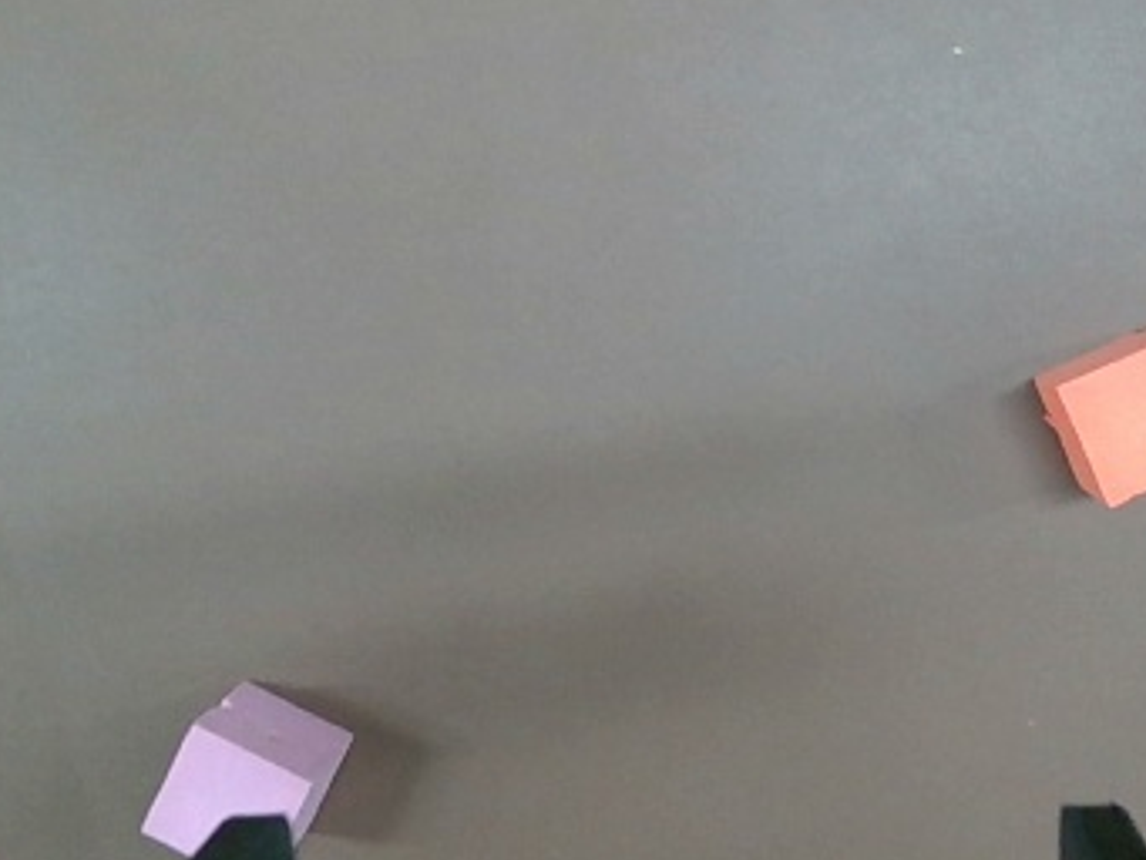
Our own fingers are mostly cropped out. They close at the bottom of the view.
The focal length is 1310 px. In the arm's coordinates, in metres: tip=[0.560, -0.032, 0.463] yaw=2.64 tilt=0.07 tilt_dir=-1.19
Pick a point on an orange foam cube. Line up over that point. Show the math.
Orange foam cube: pixel (1137, 414)
Spot straight below the gripper: (792, 411)
Offset right in the picture ≈ 0.152 m
Offset up in the picture ≈ 0.004 m
Picture right, in the arm's axes = (cos(yaw), sin(yaw)) = (cos(2.64), sin(2.64)) = (-0.877, 0.481)
Picture up, in the arm's axes = (-sin(yaw), cos(yaw)) = (-0.481, -0.877)
Move = offset right × picture right + offset up × picture up = 0.152 × (-0.877, 0.481) + 0.004 × (-0.481, -0.877) = (-0.135, 0.070) m
Goal = tip + move = (0.560, -0.032) + (-0.135, 0.070) = (0.425, 0.038) m
Distance to move = √((-0.135)² + 0.070²) = 0.152 m
Lined up before moving (within 0.02 m)? 0.152 ≥ 0.02, so no
